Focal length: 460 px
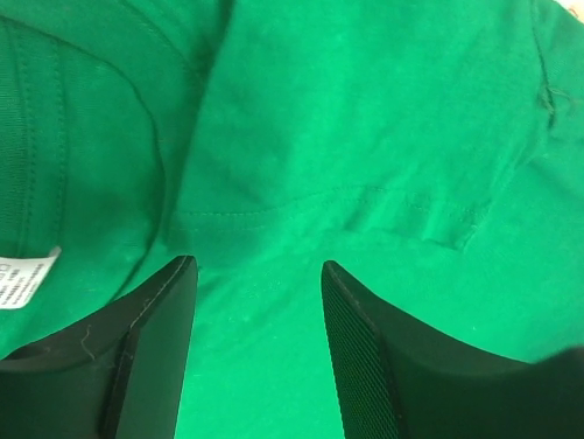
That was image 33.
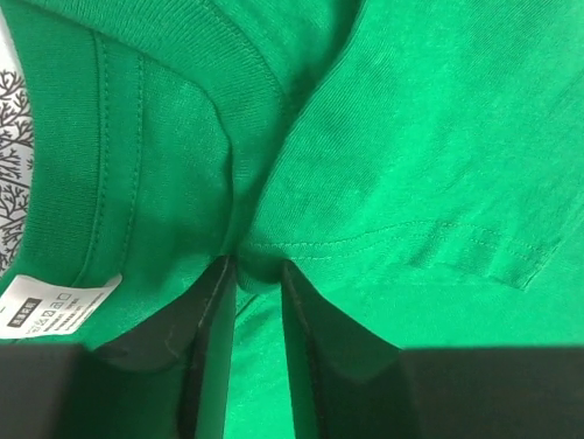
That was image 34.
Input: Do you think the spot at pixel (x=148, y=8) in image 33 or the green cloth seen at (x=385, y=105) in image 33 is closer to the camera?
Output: spot at pixel (x=148, y=8) in image 33
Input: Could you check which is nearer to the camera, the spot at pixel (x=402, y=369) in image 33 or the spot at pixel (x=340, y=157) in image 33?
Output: spot at pixel (x=402, y=369) in image 33
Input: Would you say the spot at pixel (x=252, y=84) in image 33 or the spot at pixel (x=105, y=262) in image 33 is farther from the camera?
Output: spot at pixel (x=105, y=262) in image 33
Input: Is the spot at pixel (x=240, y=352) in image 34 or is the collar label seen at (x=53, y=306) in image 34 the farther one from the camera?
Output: spot at pixel (x=240, y=352) in image 34
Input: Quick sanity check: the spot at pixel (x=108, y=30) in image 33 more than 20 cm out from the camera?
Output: no
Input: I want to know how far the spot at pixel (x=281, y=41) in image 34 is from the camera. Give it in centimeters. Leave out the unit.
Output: 10.8
